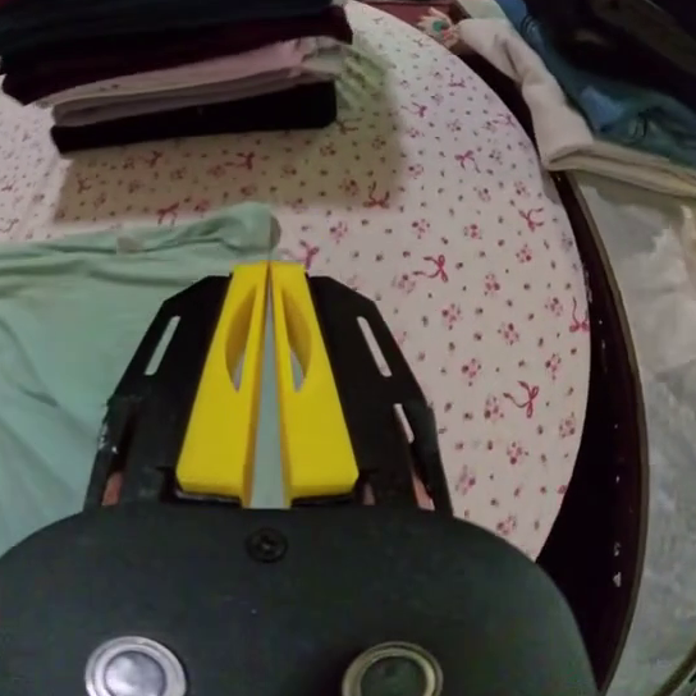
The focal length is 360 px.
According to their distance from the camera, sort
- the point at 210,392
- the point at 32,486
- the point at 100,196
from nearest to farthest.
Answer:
1. the point at 210,392
2. the point at 32,486
3. the point at 100,196

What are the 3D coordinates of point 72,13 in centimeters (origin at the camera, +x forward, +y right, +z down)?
(14.2, -21.2, -26.6)

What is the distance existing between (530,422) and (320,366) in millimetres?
256

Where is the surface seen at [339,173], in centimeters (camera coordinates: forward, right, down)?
(32.8, -0.3, -17.1)

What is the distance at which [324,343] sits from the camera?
0.090 m

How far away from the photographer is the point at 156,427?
0.066m

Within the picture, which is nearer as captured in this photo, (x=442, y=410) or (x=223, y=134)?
(x=442, y=410)

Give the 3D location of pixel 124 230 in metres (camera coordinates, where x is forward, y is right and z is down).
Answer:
(0.294, -0.220, -0.111)

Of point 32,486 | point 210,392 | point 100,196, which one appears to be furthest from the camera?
point 100,196

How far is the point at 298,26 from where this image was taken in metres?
0.214

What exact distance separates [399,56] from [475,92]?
0.118 metres

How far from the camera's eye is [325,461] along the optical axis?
69 millimetres

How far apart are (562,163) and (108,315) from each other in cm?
46.8

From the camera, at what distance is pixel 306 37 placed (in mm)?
228

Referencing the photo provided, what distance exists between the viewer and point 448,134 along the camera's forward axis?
1.158ft

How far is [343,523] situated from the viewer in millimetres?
56

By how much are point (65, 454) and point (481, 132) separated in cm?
53.5

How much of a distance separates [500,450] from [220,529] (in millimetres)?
267

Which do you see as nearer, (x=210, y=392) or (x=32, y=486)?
(x=210, y=392)

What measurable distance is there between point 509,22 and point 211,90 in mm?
397

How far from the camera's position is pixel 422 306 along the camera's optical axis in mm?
298

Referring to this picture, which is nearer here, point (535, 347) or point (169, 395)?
point (169, 395)

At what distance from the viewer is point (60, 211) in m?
0.296
